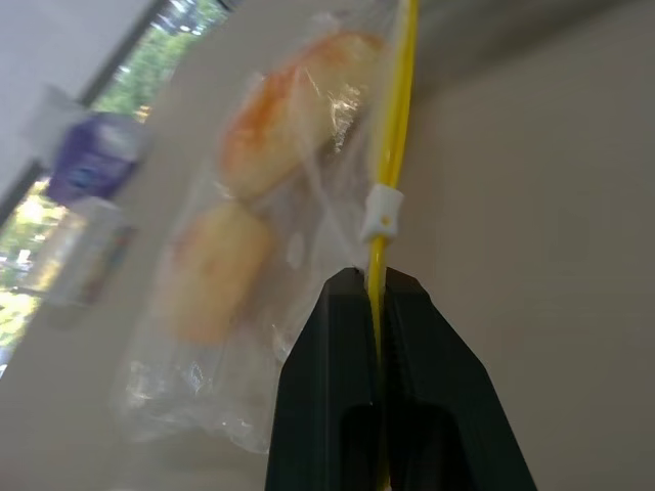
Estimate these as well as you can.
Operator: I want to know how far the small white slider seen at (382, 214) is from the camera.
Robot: 8.7 cm
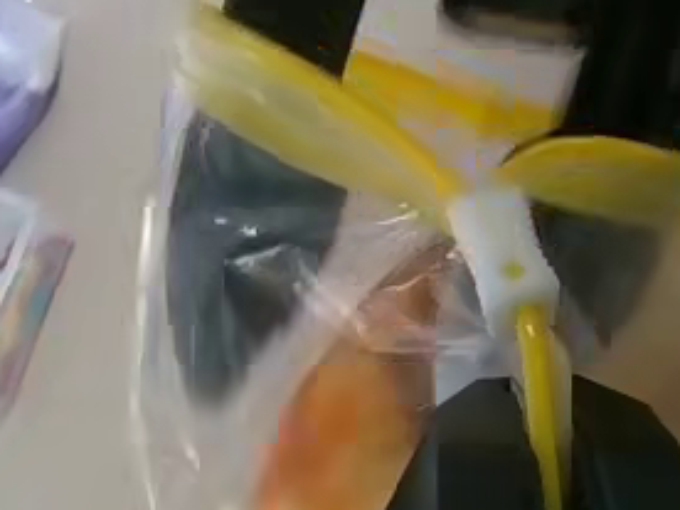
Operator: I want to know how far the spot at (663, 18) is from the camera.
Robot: 13.0 cm
